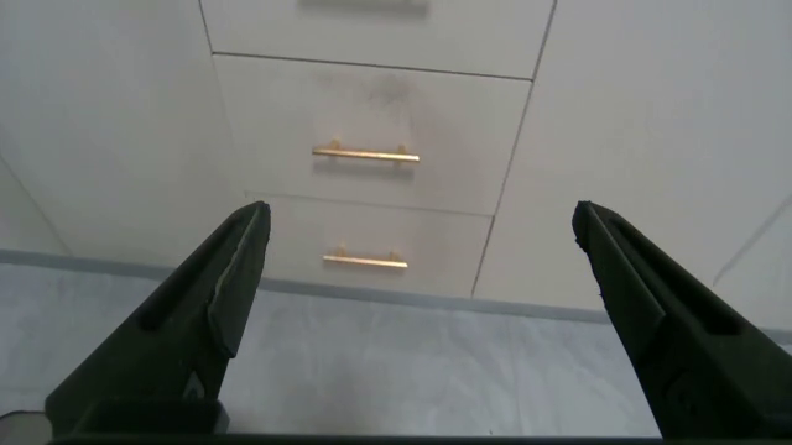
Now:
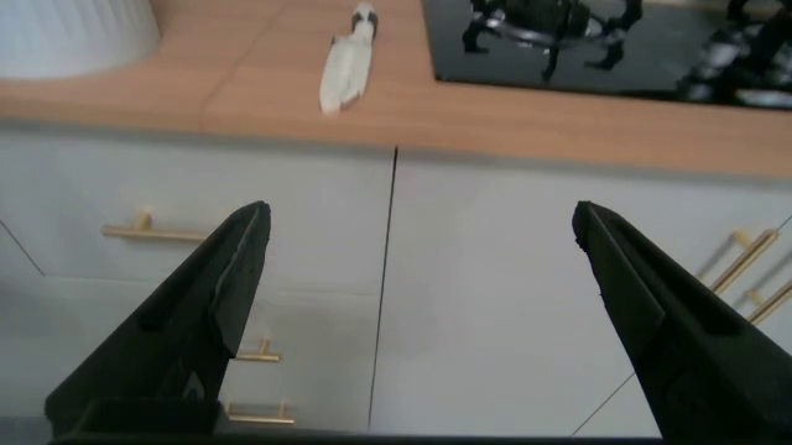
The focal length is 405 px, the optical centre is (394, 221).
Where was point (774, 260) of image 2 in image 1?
out of view
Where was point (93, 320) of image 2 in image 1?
[222, 144]
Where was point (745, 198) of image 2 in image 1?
out of view
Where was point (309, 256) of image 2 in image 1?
[457, 45]
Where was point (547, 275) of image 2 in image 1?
[691, 81]
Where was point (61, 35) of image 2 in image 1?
out of view
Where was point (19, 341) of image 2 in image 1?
[144, 178]
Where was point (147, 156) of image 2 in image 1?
out of view
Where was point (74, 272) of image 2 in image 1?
[226, 66]
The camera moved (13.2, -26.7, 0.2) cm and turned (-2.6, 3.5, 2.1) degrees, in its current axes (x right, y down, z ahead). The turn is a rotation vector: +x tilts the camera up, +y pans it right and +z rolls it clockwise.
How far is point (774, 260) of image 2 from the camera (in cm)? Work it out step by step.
Match in image 1: out of view, so can't triangulate
Depth ~ 43.3 cm
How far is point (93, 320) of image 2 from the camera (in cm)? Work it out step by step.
Match in image 1: (222, 144)
Lens distortion: small
Corrected for the turn = (222, 144) rotated by (2.6, -3.5, -2.1) degrees = (187, 129)
Disparity in y = 129 - 320 = -191 px
Pixels from centre = 129 - 221 = -92 px
Depth = (focal length * move down - pixels from centre * move ahead) / disparity = (405 * (-26.7) - (-92) * 0.2) / (-191) = (-10813.5 - (-18.4)) / (-191) = -10795.1 / (-191) = 56.5 cm
